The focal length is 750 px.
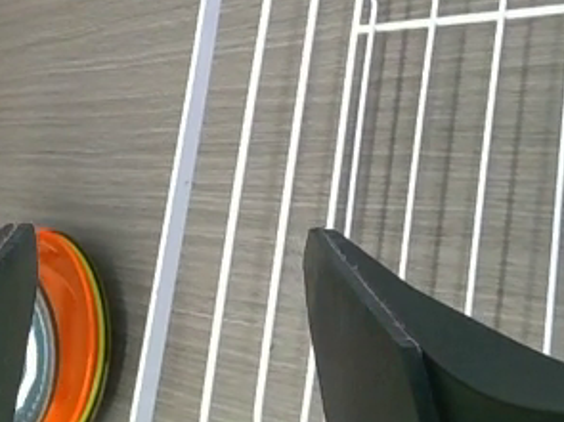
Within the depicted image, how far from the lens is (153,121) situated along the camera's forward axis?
0.481 metres

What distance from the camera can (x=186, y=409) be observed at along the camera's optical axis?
0.428 meters

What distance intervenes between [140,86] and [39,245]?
0.125 m

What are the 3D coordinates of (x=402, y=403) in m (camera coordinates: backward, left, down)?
(-0.089, -0.013, 0.022)

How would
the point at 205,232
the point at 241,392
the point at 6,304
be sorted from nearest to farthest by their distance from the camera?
the point at 6,304, the point at 241,392, the point at 205,232

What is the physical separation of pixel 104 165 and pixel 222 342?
0.160 m

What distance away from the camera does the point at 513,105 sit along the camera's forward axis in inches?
13.39

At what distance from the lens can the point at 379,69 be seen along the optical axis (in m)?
0.383

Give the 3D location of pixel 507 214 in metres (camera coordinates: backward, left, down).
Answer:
(-0.335, -0.095, 0.001)

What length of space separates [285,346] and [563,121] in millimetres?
171

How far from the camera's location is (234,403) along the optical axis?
1.338ft

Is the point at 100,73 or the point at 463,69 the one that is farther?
the point at 100,73

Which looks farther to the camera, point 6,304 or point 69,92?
point 69,92

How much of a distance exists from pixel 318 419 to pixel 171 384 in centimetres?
10.2

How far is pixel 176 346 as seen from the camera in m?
0.439

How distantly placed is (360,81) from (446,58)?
0.152 feet

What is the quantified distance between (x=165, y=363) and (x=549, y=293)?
22.2 centimetres

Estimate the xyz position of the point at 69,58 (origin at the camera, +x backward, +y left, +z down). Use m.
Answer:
(-0.546, 0.161, -0.116)

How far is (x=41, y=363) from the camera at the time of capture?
43.4 cm

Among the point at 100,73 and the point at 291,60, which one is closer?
the point at 291,60

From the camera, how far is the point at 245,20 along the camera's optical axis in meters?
0.443

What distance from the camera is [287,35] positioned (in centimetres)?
42.2

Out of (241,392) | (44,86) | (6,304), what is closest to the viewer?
(6,304)
